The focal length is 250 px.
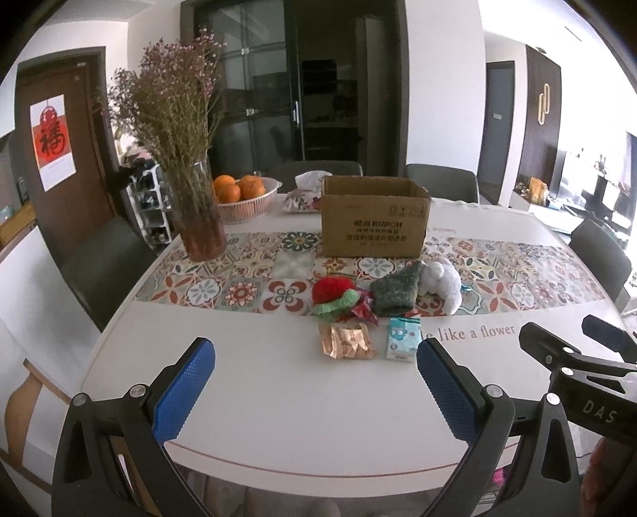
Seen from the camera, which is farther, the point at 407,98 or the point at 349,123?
the point at 349,123

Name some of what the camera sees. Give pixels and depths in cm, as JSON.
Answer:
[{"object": "tissue pouch", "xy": [304, 197], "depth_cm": 73.3}, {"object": "box", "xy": [374, 224], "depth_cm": 49.7}]

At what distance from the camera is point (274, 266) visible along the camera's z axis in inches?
21.71

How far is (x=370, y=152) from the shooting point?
1.72 m

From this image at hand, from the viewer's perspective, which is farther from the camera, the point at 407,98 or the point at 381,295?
the point at 407,98

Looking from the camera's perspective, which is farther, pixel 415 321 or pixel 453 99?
pixel 453 99

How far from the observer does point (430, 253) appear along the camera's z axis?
1.851 ft

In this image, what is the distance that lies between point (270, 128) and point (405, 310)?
167.8 centimetres

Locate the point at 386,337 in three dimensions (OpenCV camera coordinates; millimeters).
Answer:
(118, 112, 385)

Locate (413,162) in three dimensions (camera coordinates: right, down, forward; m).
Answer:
(0.681, -0.758, 1.501)

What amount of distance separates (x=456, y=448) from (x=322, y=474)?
181 mm

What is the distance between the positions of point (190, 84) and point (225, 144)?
4.923ft

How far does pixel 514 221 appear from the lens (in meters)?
0.72

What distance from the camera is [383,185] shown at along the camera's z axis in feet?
1.90

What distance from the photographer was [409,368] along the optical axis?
0.34 m

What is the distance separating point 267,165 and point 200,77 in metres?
1.46

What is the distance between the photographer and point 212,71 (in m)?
0.37

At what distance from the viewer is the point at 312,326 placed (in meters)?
0.41
